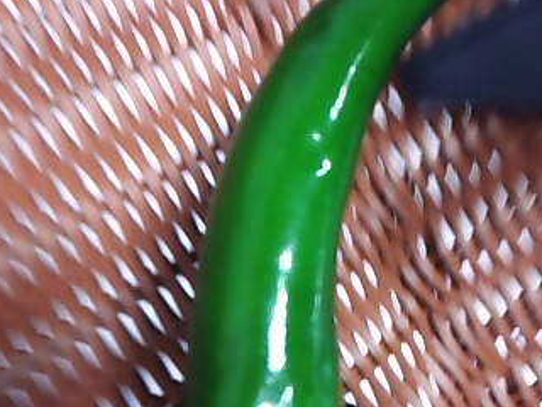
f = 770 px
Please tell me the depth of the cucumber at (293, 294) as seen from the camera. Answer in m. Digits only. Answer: 0.114
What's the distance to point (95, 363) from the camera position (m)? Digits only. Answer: 0.159
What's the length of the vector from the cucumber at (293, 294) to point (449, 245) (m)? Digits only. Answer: 0.104
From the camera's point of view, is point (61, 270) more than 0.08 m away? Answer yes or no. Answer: Yes
